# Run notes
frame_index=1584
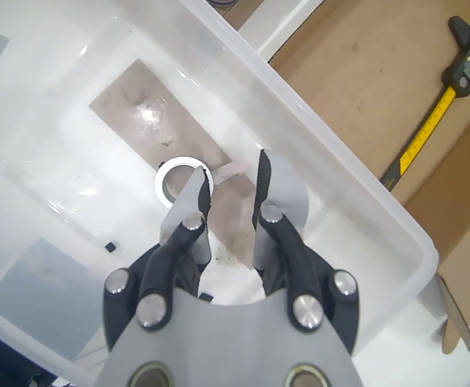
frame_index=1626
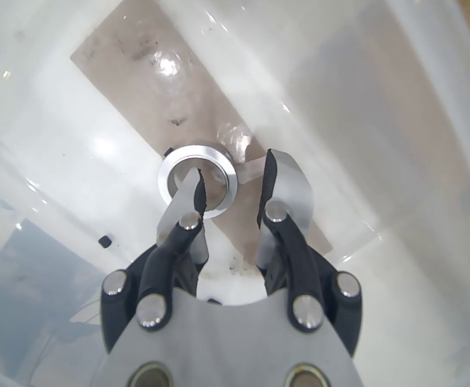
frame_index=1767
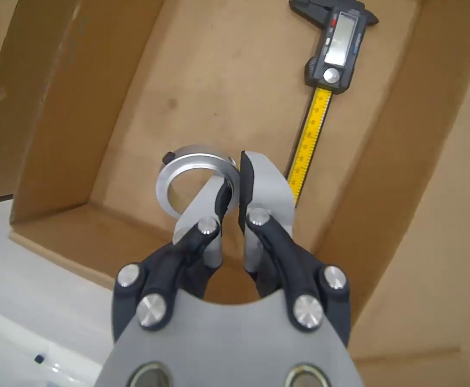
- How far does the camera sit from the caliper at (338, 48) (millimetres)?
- 139 mm.
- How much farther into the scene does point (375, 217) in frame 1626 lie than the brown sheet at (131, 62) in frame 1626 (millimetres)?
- 47 mm.
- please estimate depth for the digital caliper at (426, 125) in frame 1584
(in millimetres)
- 196 mm.
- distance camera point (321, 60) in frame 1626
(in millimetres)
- 108 mm.
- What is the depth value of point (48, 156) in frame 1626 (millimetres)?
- 131 mm.
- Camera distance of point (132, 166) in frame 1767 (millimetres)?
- 170 mm.
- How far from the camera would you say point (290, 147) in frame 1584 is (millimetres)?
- 190 mm.
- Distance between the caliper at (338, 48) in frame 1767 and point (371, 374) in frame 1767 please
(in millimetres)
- 220 mm.
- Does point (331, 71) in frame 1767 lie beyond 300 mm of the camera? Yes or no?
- No.
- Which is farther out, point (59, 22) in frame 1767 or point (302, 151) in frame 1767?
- Point (302, 151) in frame 1767.
